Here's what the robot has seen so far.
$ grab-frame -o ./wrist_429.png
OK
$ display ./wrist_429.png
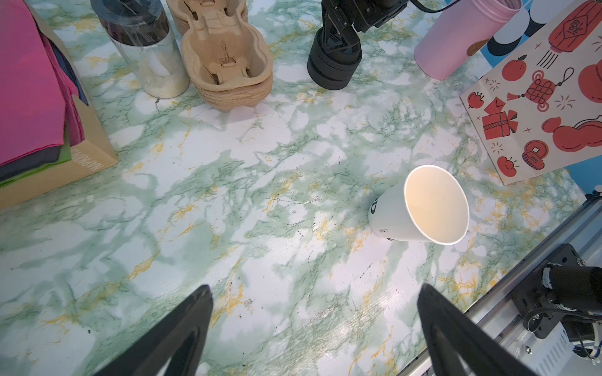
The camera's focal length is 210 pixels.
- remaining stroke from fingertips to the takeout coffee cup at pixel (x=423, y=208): 19.2 centimetres.
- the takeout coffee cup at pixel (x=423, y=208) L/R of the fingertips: Right.
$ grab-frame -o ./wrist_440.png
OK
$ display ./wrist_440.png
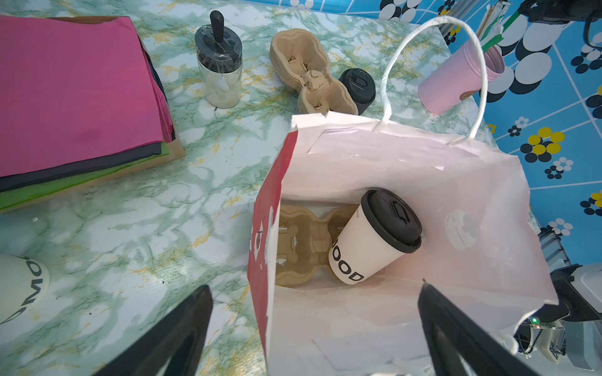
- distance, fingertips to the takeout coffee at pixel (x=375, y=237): 17.0 centimetres.
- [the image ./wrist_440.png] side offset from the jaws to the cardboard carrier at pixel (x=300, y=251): Left by 1.9 centimetres.
